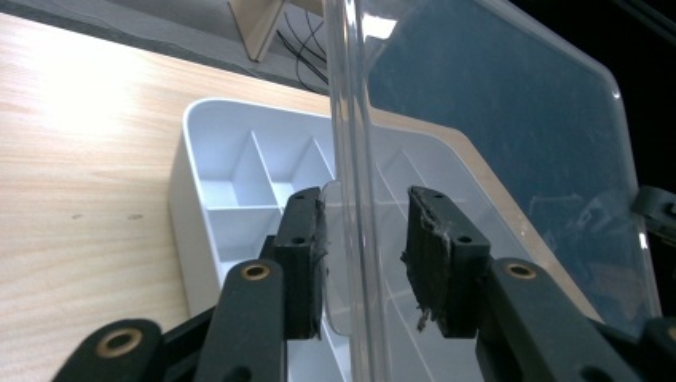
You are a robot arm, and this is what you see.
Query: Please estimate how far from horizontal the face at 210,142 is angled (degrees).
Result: 84°
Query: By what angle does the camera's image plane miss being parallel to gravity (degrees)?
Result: 38°
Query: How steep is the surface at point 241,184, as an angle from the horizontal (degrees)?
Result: 89°
